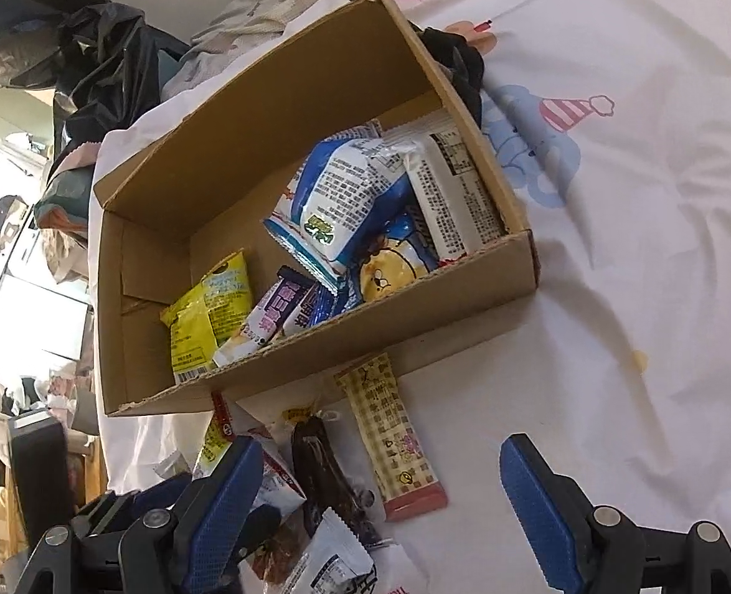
1. At what distance from the camera does point x=491, y=217 appear?
19.1 cm
2. At what distance from the camera does point x=692, y=210 appear?
14.4 cm
3. At what distance from the camera does point x=200, y=198 appear?
31.1 cm
